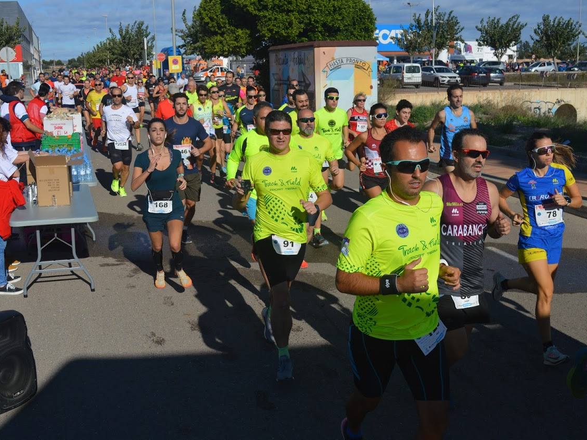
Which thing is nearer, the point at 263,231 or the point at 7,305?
the point at 263,231

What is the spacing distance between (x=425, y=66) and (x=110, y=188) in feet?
122

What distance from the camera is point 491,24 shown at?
2692 inches

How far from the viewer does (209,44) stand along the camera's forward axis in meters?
34.3

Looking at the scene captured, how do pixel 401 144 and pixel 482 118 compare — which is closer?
pixel 401 144

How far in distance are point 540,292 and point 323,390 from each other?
6.40 ft

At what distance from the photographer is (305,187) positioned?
5.47 m

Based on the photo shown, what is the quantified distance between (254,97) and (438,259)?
10.7 meters

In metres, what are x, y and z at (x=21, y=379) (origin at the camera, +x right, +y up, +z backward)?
(-1.92, -1.13, -4.74)

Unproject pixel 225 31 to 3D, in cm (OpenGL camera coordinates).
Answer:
(-344, 955, -3403)

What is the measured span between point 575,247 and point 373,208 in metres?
6.82

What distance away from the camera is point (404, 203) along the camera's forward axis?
11.2ft

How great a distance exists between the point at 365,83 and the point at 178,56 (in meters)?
16.5

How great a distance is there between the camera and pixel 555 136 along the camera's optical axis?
19.3m

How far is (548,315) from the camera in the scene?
5.40 metres

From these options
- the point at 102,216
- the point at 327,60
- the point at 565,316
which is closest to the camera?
the point at 565,316

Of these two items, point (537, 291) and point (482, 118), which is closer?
point (537, 291)

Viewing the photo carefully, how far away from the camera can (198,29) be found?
3942 cm

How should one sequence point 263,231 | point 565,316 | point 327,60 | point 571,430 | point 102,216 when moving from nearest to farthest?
point 571,430, point 263,231, point 565,316, point 102,216, point 327,60

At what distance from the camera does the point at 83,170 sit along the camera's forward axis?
11.1 meters

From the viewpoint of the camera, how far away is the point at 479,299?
4327 mm

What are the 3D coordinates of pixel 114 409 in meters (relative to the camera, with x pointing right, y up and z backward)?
(-1.25, -1.32, -4.67)

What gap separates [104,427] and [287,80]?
2227cm
